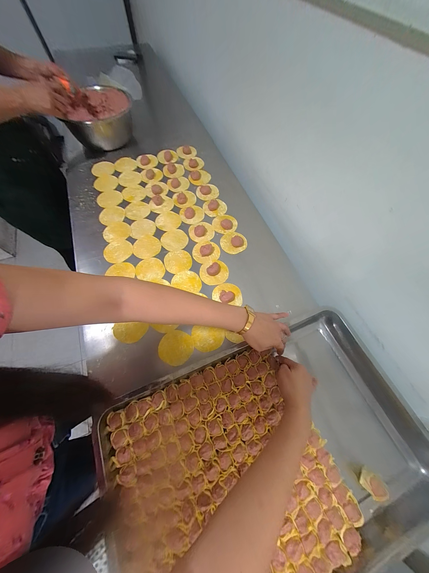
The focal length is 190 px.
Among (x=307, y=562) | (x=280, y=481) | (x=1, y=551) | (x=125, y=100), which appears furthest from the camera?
(x=125, y=100)

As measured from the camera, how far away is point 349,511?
324 mm

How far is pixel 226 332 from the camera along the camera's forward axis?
0.48 m

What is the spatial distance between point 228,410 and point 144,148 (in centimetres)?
113.9

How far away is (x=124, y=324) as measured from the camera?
48.3 centimetres

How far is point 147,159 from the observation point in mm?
736

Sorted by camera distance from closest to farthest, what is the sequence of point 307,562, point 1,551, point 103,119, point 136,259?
1. point 1,551
2. point 307,562
3. point 136,259
4. point 103,119

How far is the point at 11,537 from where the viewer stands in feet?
0.52

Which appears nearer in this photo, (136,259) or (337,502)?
(337,502)

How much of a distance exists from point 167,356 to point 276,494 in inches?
11.97

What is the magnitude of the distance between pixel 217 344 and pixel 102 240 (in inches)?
18.66

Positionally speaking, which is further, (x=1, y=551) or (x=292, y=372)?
(x=292, y=372)

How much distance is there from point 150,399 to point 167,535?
201 mm

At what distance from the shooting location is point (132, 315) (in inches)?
10.99

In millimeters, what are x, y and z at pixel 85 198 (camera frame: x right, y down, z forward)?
(-453, -308, 656)

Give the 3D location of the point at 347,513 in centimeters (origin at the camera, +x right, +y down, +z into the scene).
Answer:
(23.0, 39.3, 32.4)

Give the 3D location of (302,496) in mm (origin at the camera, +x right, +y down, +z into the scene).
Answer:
(156, 372, 332)

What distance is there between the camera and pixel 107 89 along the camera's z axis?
759 mm

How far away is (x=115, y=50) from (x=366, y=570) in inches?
76.91

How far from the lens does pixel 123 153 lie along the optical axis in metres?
0.74

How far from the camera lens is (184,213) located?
0.63 metres

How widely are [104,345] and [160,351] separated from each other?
0.15 m
